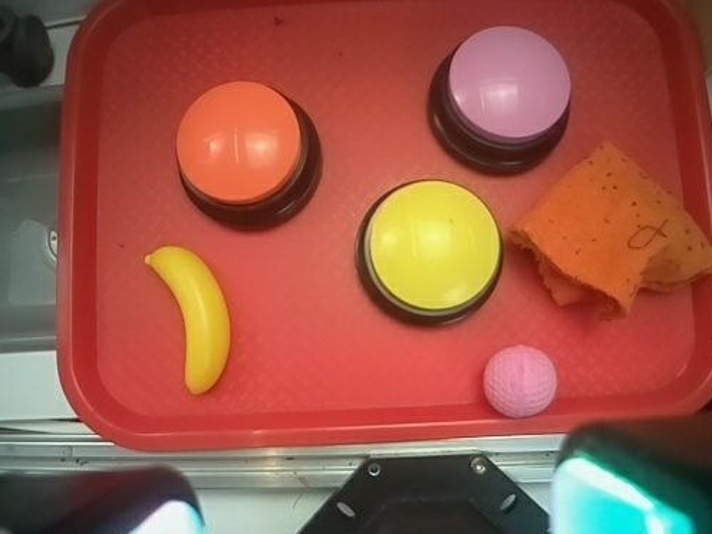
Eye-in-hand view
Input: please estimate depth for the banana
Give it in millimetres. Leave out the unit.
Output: 263
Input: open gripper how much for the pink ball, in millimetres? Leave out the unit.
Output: 41
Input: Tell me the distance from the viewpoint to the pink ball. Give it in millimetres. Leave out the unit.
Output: 264
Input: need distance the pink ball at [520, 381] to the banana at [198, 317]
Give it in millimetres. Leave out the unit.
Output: 183
